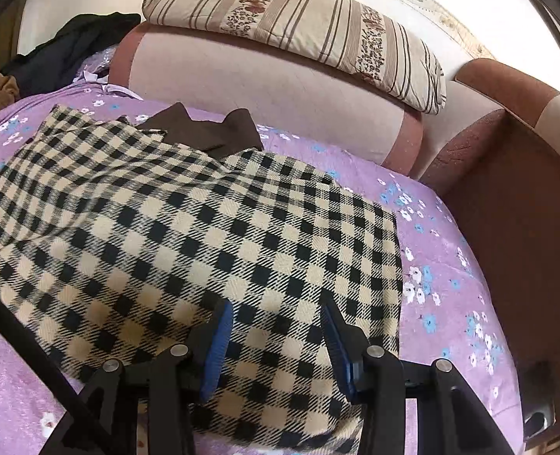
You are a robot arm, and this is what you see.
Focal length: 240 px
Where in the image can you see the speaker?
speaker not found

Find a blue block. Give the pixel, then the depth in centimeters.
not in this picture

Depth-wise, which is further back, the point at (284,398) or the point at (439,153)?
point at (439,153)

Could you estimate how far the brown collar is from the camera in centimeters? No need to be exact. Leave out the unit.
31

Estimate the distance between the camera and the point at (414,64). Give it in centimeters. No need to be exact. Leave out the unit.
39

